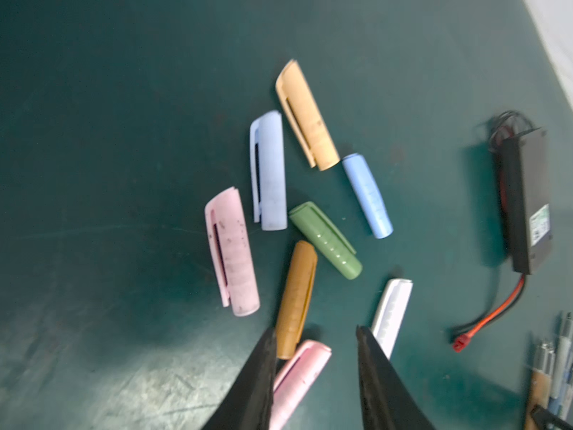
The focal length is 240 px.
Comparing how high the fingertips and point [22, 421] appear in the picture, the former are higher.
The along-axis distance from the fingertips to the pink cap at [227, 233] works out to 3.6 centimeters.
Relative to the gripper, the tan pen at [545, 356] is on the right.
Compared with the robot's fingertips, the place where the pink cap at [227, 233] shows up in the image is higher.
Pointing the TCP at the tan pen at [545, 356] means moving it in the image down.
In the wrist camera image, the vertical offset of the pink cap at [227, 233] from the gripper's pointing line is 2.6 centimeters up.
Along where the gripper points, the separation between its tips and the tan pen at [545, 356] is 14.2 centimeters.
